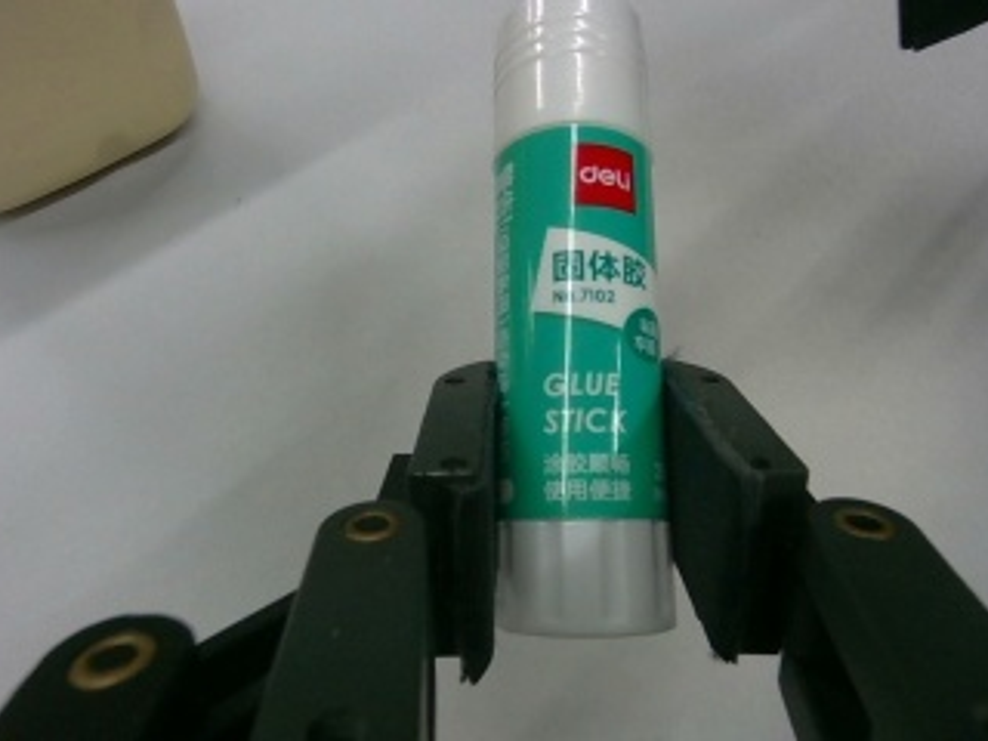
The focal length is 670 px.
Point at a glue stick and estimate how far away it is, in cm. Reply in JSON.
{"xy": [581, 504], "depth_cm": 7.6}
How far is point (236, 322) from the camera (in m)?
0.179
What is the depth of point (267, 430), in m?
0.165
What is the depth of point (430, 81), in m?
0.234
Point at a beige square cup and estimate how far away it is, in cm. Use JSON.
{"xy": [29, 87], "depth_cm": 16.2}
